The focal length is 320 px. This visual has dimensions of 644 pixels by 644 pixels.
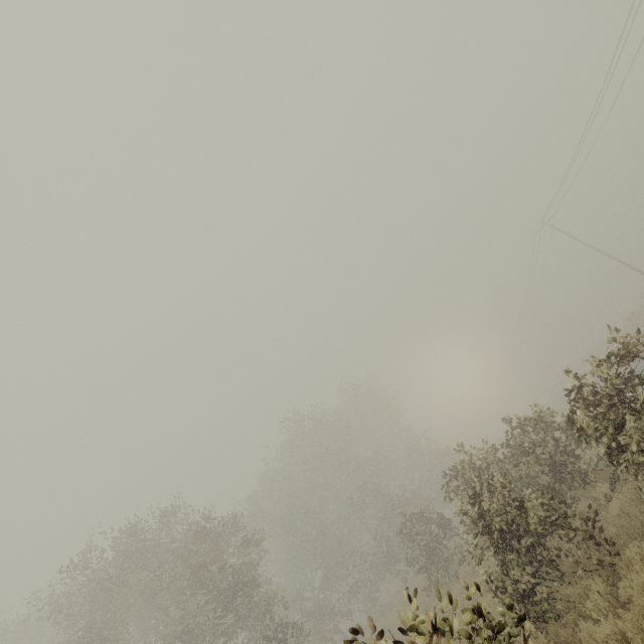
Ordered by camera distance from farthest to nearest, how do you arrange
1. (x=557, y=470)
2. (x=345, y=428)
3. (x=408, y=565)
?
(x=345, y=428) → (x=408, y=565) → (x=557, y=470)

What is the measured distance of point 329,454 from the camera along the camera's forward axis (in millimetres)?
30844

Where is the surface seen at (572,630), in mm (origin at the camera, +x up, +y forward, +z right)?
(-5747, 6000, 4659)

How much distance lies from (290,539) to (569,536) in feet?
74.8

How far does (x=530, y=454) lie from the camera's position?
10.5 m

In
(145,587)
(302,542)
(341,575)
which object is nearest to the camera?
(145,587)

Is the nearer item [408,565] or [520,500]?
[520,500]

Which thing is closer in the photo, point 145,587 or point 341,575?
point 145,587

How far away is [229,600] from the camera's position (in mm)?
13016

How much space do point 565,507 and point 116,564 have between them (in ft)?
62.4

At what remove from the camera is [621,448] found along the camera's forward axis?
21.3 feet

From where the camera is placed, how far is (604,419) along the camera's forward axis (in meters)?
6.48

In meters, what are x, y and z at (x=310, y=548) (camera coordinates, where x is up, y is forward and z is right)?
(-17.57, 24.94, -0.90)

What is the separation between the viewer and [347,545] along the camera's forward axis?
97.0ft

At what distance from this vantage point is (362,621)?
32.9 metres

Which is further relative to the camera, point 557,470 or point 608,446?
point 557,470

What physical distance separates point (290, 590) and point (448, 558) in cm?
2008

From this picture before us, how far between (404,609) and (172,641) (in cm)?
1207

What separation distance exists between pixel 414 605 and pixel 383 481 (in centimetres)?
3229

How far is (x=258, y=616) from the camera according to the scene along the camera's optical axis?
15.0m

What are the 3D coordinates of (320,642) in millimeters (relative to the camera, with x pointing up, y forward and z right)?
(-22877, 22984, -108)

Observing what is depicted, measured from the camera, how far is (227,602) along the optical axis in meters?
12.7

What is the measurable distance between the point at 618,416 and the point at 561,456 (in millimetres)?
4849
